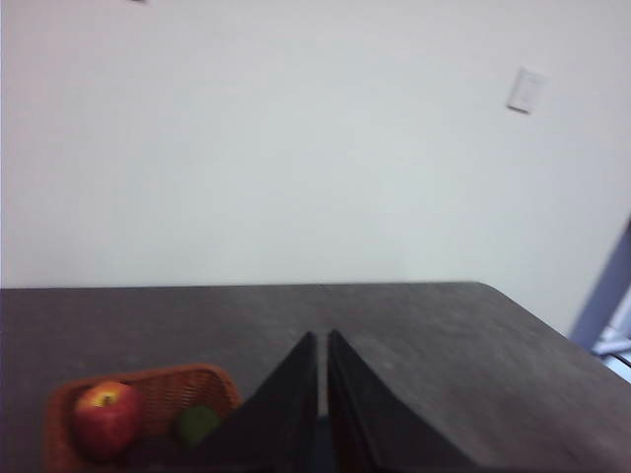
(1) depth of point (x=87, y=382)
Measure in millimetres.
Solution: Approximately 490 millimetres.
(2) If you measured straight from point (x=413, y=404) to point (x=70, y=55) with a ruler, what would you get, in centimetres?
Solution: Approximately 70.4 centimetres.
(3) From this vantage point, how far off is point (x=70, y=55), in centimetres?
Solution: Approximately 59.7 centimetres.
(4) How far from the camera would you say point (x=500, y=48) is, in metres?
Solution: Approximately 0.933 metres.
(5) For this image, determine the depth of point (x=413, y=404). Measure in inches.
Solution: Approximately 27.8 inches.
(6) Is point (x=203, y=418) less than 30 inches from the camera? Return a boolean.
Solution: True
